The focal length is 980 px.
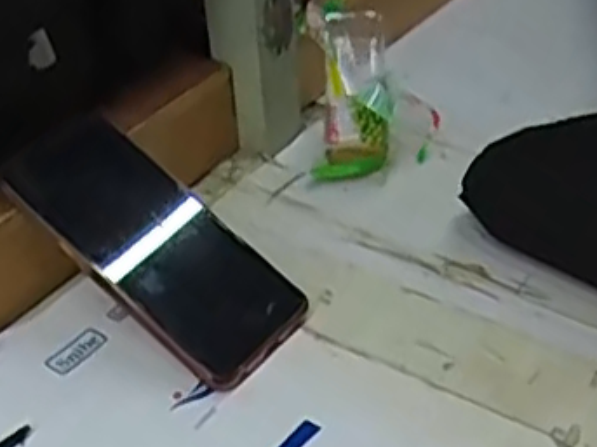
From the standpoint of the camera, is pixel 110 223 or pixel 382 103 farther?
pixel 382 103

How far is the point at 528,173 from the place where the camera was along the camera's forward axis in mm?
511

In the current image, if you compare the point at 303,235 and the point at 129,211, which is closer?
the point at 129,211

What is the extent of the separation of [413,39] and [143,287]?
0.356 m

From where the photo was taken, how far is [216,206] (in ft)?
2.070

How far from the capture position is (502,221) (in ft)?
1.801

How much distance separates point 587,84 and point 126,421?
0.425 m

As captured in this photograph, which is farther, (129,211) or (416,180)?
(416,180)

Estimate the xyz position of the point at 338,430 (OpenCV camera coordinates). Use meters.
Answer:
(0.019, 0.098, 0.461)

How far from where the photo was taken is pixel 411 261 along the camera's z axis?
22.09 inches

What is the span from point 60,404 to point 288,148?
246 mm

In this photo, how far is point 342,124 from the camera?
0.627 meters

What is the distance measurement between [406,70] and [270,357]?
12.97 inches

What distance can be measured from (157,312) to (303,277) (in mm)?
98

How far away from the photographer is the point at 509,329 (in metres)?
0.509

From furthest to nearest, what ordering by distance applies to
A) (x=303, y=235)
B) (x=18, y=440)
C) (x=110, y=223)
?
(x=303, y=235) → (x=110, y=223) → (x=18, y=440)

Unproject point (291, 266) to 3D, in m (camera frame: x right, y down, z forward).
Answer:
(-0.004, 0.025, 0.572)

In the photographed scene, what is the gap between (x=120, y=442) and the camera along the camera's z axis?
46.4cm

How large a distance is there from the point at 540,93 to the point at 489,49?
0.062 meters

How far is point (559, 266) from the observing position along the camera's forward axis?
53.4 centimetres

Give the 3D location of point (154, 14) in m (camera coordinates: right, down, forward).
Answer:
(-0.092, -0.133, 0.628)

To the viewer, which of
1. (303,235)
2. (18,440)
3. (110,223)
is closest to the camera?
(18,440)

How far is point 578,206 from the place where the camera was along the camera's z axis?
0.496 m
